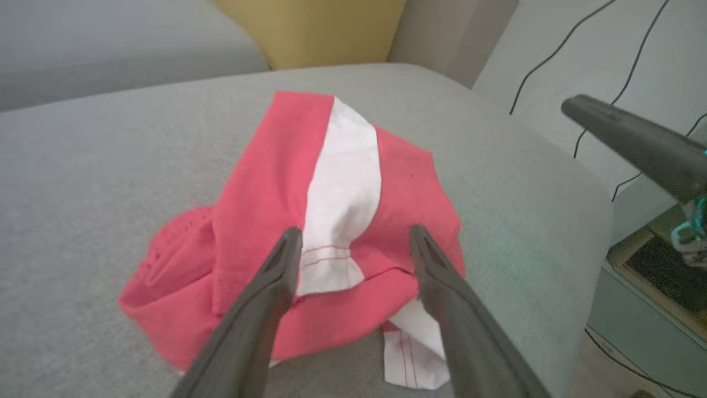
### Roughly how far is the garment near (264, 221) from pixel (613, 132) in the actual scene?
19.7 cm

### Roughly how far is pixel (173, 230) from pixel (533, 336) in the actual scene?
26.8 cm

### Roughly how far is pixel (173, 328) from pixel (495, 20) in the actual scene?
90.8 cm

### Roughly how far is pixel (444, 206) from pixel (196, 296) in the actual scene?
14.6 cm

